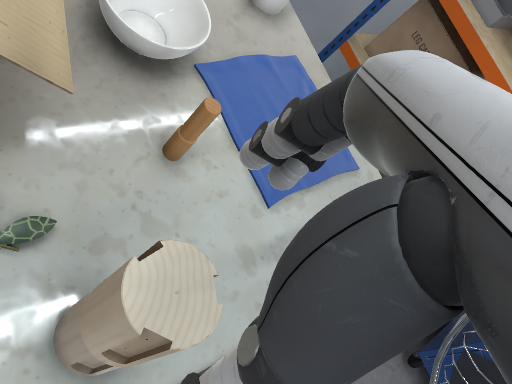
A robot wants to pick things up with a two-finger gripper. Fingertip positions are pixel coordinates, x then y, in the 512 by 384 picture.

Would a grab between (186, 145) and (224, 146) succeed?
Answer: No

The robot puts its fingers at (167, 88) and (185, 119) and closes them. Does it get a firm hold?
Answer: No

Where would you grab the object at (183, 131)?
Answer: [[184, 108], [213, 134]]

